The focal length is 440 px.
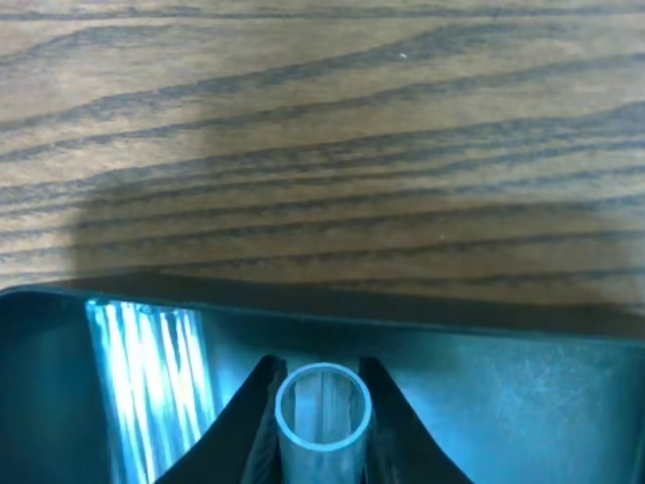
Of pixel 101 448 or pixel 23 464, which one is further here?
pixel 101 448

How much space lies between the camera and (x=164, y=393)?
0.137m

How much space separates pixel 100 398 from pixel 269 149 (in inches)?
3.66

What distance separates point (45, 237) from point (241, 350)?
7.6cm

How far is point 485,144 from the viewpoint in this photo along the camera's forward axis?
11.8cm

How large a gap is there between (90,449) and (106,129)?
0.097 meters

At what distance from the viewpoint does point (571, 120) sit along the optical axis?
0.114 meters

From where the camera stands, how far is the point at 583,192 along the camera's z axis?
4.60 inches

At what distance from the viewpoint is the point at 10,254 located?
147 millimetres

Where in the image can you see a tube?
[323,412]

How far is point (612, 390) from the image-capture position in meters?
0.124

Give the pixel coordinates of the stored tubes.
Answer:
(148, 370)

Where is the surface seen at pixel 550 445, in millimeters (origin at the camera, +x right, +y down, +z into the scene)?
(68, 61, 130)

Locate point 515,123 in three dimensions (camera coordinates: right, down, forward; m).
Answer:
(0.051, -0.031, 0.116)

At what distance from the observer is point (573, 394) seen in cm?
12.6

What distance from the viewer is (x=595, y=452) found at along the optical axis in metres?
0.127

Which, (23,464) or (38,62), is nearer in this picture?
(23,464)

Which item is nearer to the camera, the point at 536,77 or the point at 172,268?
the point at 536,77

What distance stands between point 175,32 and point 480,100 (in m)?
0.087
